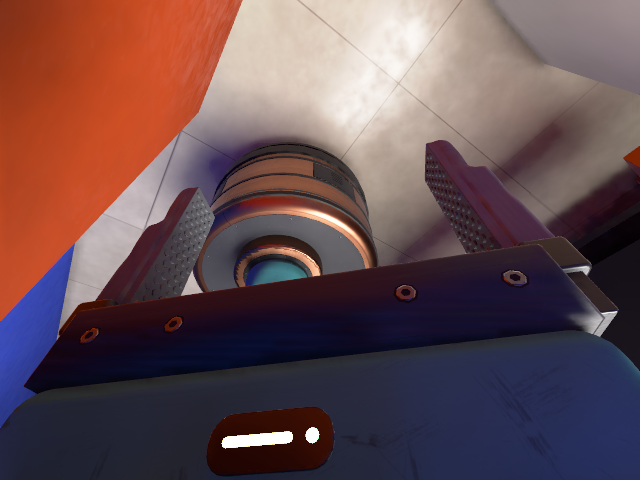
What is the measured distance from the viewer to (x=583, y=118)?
106.5cm

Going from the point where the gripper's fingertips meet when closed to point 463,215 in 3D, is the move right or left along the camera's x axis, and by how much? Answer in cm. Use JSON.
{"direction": "right", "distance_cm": 5.5}

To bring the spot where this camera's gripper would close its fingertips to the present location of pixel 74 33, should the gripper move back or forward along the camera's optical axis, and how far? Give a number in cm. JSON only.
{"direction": "forward", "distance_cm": 5.0}

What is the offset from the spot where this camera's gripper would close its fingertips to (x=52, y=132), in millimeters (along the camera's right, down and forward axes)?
(-201, -54, 79)

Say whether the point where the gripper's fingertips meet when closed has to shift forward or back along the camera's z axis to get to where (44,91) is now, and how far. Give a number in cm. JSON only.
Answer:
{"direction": "forward", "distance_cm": 4.9}

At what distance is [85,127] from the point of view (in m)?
0.27

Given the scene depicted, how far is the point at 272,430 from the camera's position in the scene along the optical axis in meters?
0.04

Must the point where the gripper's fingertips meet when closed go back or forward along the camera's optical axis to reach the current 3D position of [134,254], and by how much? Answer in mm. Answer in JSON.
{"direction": "back", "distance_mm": 36}

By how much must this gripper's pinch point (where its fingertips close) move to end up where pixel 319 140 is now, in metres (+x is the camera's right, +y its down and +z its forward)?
(0.002, -0.340, 0.956)

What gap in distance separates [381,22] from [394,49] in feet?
0.28

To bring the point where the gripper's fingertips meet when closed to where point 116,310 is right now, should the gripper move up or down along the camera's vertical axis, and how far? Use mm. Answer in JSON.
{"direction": "down", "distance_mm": 46}

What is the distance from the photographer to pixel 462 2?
0.85 metres

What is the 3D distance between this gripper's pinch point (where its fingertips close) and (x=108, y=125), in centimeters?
29.0

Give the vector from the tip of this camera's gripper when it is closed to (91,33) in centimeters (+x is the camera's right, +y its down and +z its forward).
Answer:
(-16.1, -12.1, 6.6)

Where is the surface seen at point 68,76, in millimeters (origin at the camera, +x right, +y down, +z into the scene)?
(-181, -118, 215)

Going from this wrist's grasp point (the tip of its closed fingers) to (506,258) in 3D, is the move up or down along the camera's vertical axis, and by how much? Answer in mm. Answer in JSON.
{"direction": "down", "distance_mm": 32}

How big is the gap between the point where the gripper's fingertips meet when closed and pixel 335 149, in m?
1.03

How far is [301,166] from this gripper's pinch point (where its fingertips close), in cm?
79.6

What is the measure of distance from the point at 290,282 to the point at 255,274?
0.74 m

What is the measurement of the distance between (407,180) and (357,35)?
54.8cm
